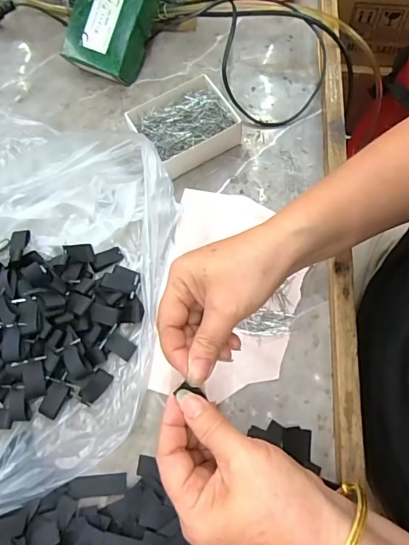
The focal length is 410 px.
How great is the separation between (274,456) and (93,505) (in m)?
0.189

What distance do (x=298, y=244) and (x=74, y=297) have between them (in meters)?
0.205

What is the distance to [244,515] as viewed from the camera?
22.8 centimetres

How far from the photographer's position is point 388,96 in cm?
67.2

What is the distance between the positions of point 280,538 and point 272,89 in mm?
435

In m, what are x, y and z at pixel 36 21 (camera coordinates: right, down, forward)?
(-0.220, -0.332, 0.522)

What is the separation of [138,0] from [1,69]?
0.204 meters

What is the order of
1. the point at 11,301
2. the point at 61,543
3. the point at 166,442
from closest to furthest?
the point at 166,442 < the point at 61,543 < the point at 11,301

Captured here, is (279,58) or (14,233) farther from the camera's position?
(279,58)

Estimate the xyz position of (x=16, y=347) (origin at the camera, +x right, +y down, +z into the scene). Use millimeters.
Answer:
(-155, 61, 354)

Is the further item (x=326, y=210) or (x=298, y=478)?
(x=326, y=210)

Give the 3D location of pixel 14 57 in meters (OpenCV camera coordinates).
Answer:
(-0.239, -0.274, 0.507)

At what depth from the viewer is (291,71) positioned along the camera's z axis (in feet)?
1.568

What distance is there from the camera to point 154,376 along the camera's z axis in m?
0.378

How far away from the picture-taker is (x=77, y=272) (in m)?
0.396

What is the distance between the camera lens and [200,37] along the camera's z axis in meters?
0.496

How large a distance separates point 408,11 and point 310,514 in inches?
33.33

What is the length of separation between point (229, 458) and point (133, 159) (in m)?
0.295

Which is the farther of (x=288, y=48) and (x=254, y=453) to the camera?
(x=288, y=48)

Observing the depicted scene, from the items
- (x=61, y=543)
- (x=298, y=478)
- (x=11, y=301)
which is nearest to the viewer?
(x=298, y=478)

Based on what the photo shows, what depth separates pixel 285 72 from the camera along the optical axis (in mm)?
478

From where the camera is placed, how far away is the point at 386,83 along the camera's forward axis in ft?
2.331

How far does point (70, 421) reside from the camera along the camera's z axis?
0.375 meters
